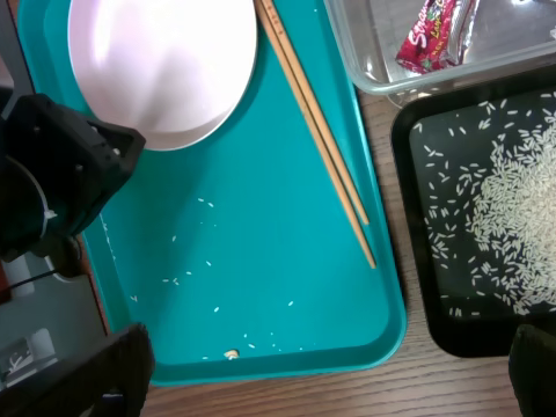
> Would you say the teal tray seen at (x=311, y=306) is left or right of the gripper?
Left, I think.
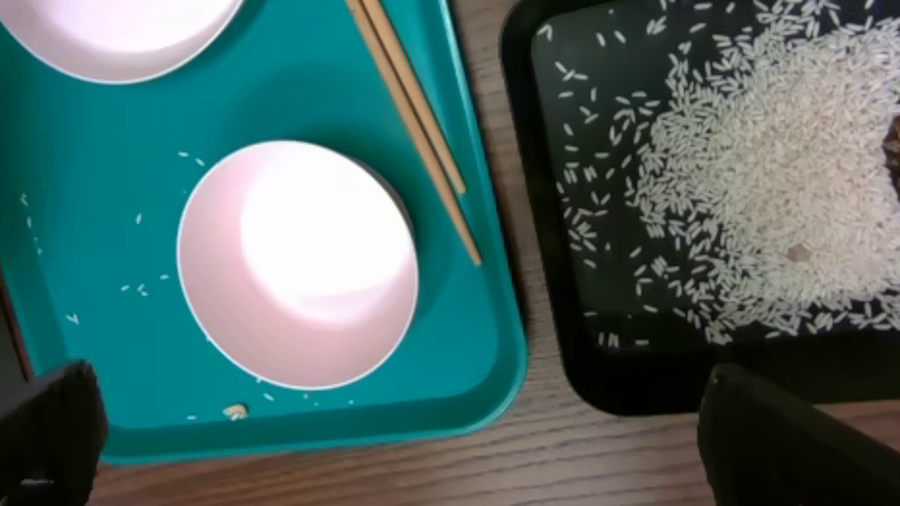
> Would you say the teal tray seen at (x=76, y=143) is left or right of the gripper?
Left, I think.
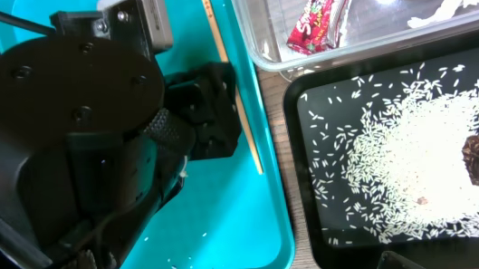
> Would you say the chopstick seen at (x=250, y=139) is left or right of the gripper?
Right, I think.
